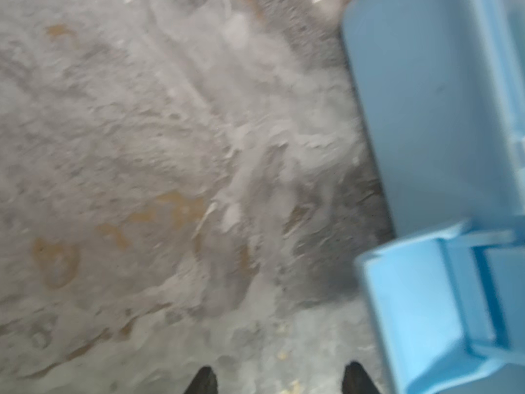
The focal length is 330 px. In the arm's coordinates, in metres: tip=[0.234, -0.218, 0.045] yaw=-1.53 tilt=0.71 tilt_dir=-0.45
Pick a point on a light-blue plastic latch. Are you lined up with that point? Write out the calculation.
Light-blue plastic latch: pixel (459, 291)
Spot straight below the gripper: (241, 348)
Offset right in the image ≈ 0.067 m
Offset up in the image ≈ 0.022 m
Image right, in the arm's axes = (cos(yaw), sin(yaw)) = (cos(-1.53), sin(-1.53)) = (0.041, -0.999)
Image up, in the arm's axes = (-sin(yaw), cos(yaw)) = (0.999, 0.041)
Move = offset right × image right + offset up × image up = 0.067 × (0.041, -0.999) + 0.022 × (0.999, 0.041) = (0.025, -0.066) m
Goal = tip + move = (0.234, -0.218) + (0.025, -0.066) = (0.259, -0.284) m
Distance to move = √(0.025² + (-0.066)²) = 0.071 m
Lined up (within 0.02 m)? 0.071 ≥ 0.02, so no
